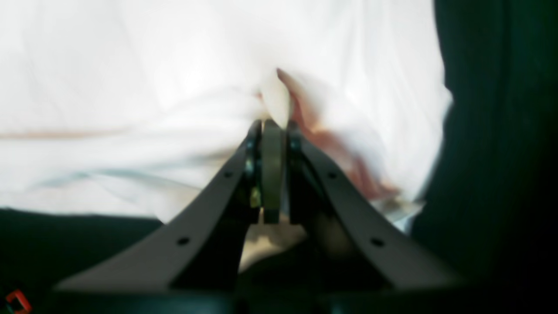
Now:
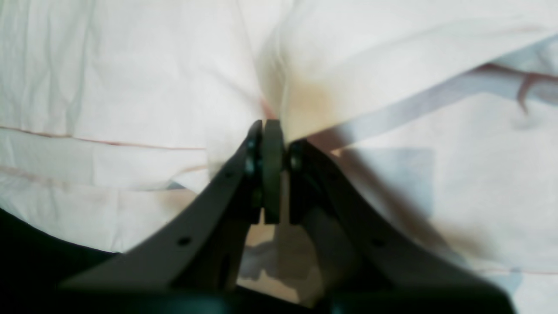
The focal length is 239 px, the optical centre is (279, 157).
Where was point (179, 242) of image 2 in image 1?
on the gripper
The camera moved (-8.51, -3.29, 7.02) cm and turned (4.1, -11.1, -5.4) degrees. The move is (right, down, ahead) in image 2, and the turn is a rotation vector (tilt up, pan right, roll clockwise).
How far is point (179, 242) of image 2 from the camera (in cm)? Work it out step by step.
Match in image 1: it moves with the camera, so can't triangulate
Depth ≈ 5.8 cm
